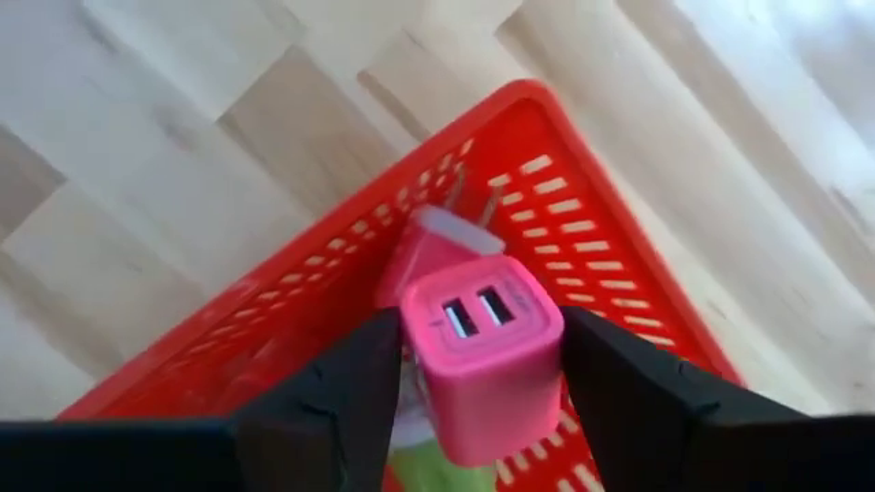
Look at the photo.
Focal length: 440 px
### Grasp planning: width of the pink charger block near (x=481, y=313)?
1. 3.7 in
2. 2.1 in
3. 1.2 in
3

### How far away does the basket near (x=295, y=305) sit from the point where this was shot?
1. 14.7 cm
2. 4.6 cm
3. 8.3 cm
1

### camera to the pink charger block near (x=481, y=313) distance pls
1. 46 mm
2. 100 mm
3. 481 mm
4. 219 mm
2

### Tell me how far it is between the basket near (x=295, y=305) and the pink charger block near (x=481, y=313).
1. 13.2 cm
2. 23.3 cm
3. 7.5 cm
3

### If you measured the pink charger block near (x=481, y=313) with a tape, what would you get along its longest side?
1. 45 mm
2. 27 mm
1

